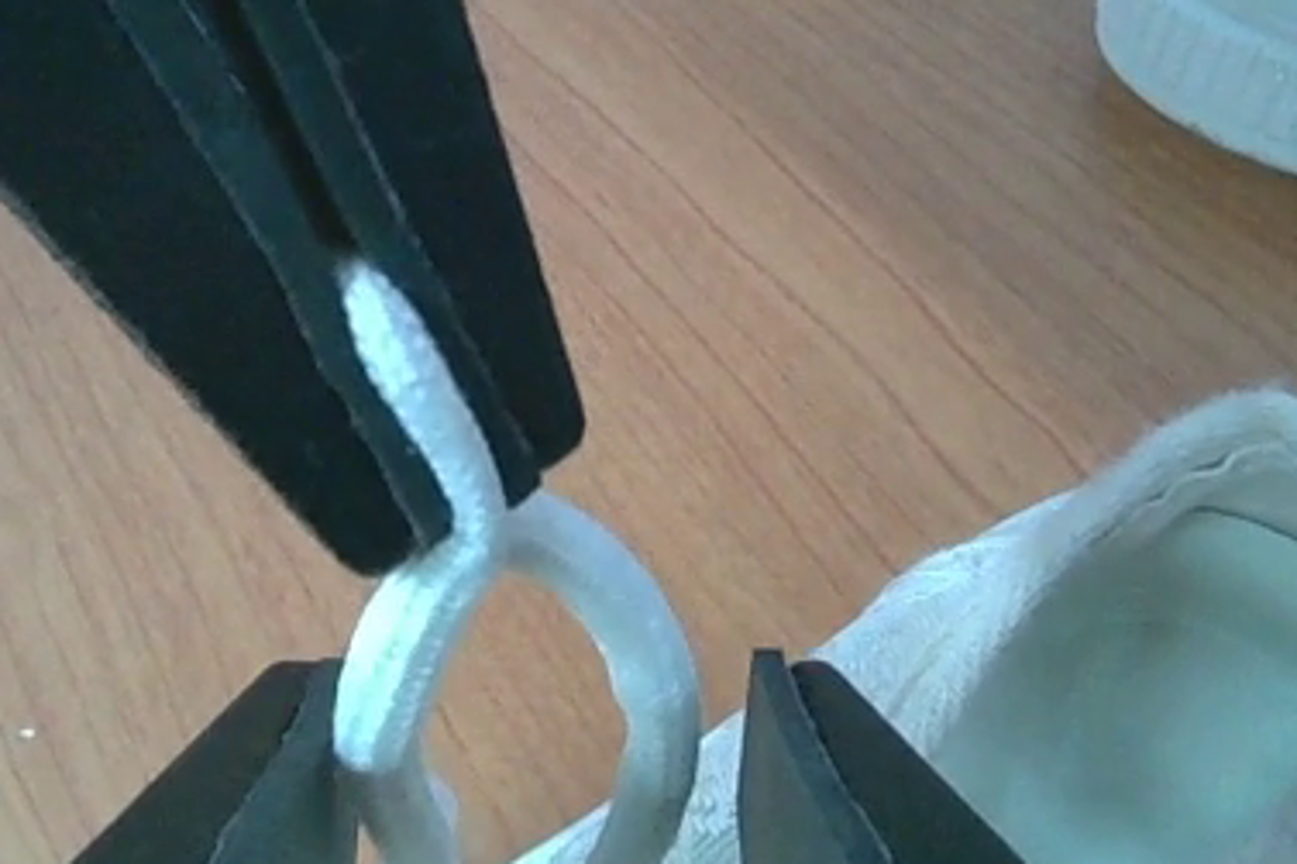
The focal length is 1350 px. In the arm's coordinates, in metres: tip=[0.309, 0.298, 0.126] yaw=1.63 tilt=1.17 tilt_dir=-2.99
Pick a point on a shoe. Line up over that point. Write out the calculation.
Shoe: pixel (1229, 683)
Spot straight below the gripper: (546, 737)
Error right in the image ~ 0.065 m
Error up in the image ~ 0.028 m
Image right, in the arm's axes = (cos(yaw), sin(yaw)) = (cos(1.63), sin(1.63)) = (-0.059, 0.998)
Image up, in the arm's axes = (-sin(yaw), cos(yaw)) = (-0.998, -0.059)
Move = error right * image right + error up * image up = 0.065 * (-0.059, 0.998) + 0.028 * (-0.998, -0.059) = (-0.032, 0.063) m
Target = tip + move = (0.309, 0.298) + (-0.032, 0.063) = (0.277, 0.361) m
Length of the move = sqrt((-0.032)**2 + 0.063**2) = 0.071 m
Already lined up (within 0.02 m)? 0.071 >= 0.02, so no
